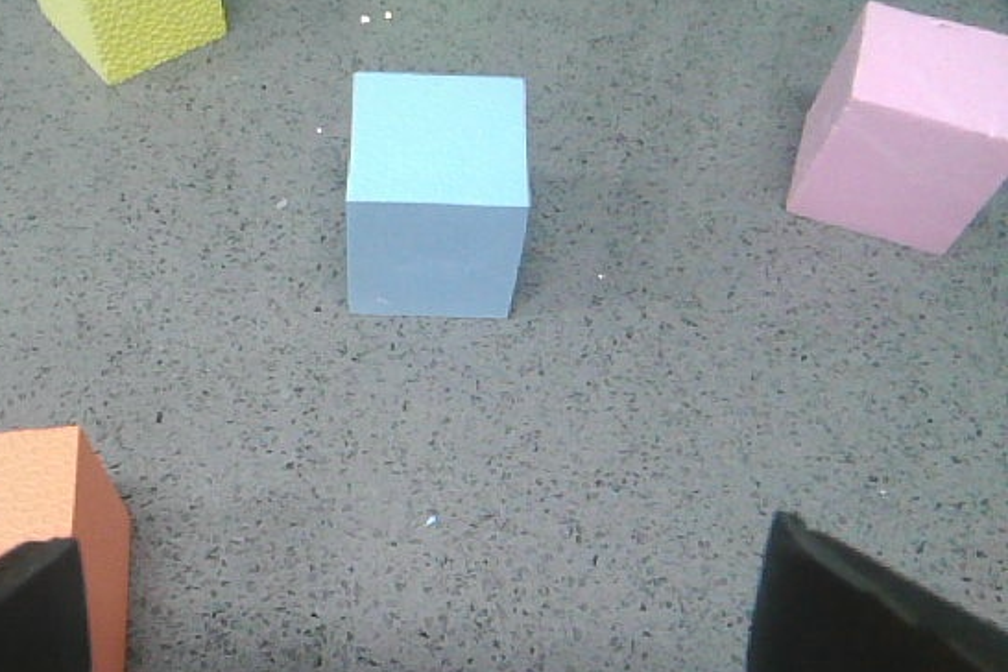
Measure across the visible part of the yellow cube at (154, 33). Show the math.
Real size ≈ 6.9 cm
Edges: (61, 33), (224, 33)
Size in pixels = 224 - 61 = 163 px
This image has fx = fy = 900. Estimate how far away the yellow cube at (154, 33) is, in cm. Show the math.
Distance = focal length × real size / size in pixels = 900 × 6.9 / 163 = 38.1 cm
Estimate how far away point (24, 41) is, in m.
0.41
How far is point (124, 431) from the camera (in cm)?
30.5
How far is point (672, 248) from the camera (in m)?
0.36
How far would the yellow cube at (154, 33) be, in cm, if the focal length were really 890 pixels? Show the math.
Distance = focal length × real size / size in pixels = 890 × 6.9 / 163 = 37.7 cm
